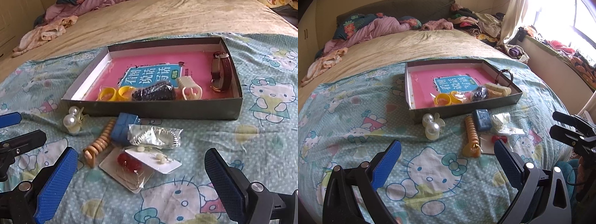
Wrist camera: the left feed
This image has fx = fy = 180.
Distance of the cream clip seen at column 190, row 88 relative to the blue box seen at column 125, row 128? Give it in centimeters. 10.4 cm
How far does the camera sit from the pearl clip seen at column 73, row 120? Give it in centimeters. 27.5 cm
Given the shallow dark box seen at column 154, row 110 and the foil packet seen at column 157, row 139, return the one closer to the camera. the foil packet
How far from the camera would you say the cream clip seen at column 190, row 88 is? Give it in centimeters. 23.2 cm
